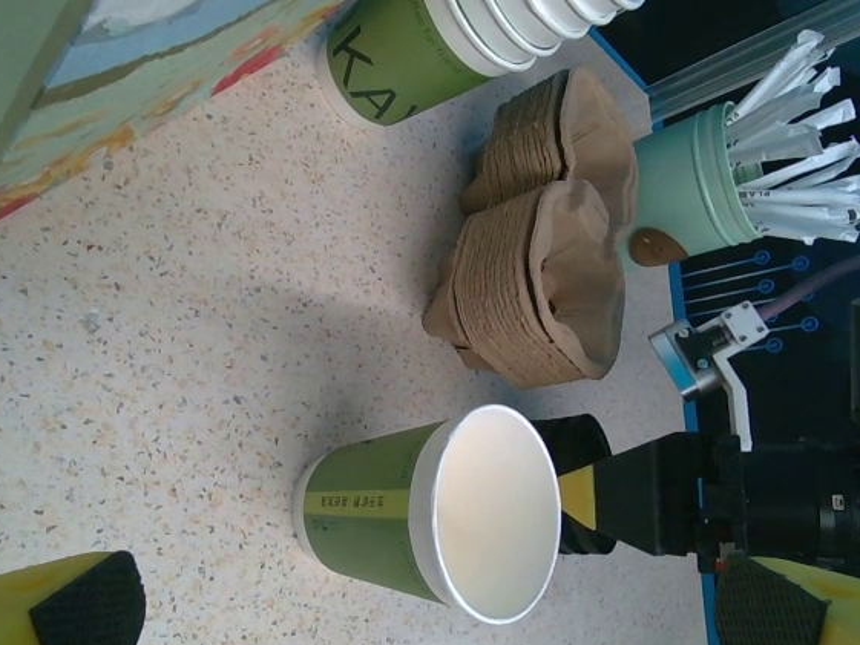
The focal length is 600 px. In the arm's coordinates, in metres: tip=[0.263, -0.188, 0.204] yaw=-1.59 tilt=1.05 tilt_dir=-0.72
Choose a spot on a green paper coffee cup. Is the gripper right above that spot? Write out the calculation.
Green paper coffee cup: at (397, 57)
Spot straight below the gripper: (43, 543)
Error right in the picture ≈ 0.111 m
Error up in the picture ≈ 0.246 m
Picture right, in the arm's axes = (cos(yaw), sin(yaw)) = (cos(-1.59), sin(-1.59)) = (-0.019, -1.000)
Picture up, in the arm's axes = (-sin(yaw), cos(yaw)) = (1.000, -0.019)
Move = error right × picture right + error up × picture up = 0.111 × (-0.019, -1.000) + 0.246 × (1.000, -0.019) = (0.244, -0.116) m
New position = tip + move = (0.263, -0.188) + (0.244, -0.116) = (0.507, -0.304) m
Length of the move = √(0.244² + (-0.116)²) = 0.270 m
Lined up (within 0.02 m)? 0.270 ≥ 0.02, so no
